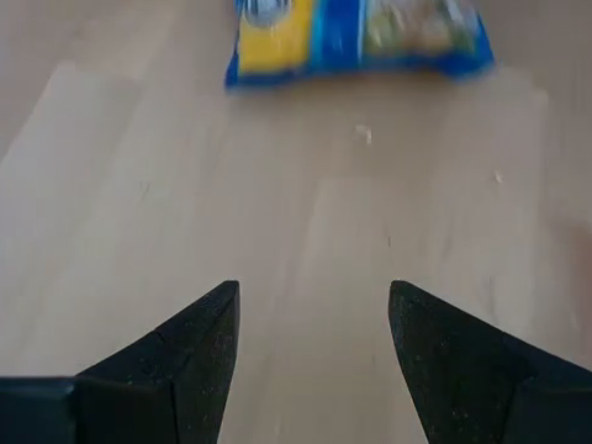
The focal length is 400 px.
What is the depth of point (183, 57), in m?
0.199
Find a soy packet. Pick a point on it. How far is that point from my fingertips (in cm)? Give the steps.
Where the fingertips would meet: pixel (313, 296), depth ~ 11.0 cm
Soy packet: pixel (358, 30), depth ~ 17.6 cm
Forward = object depth - fingertip depth = 17.6 - 11.0 = 6.6 cm
Right of the fingertips ~ 2.6 cm
Down from the fingertips ~ -10.6 cm
Total distance = sqrt(forward**2 + right**2 + down**2) = sqrt(6.6**2 + 2.6**2 + (-10.6)**2) = 12.8 cm
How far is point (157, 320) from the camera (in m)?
0.158
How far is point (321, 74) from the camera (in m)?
0.194
